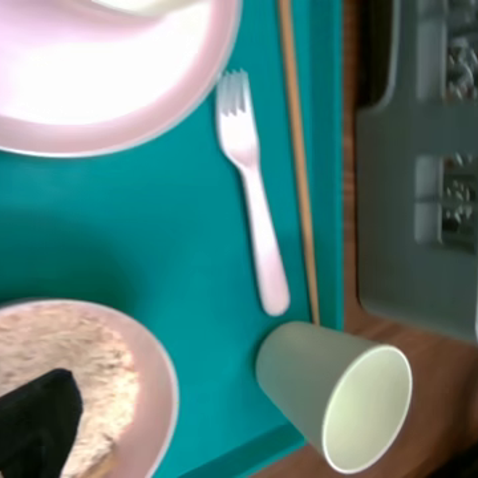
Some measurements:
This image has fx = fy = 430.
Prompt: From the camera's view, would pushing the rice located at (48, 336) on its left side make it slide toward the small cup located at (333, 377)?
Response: yes

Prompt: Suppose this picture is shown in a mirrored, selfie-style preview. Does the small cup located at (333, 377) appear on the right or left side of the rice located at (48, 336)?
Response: left

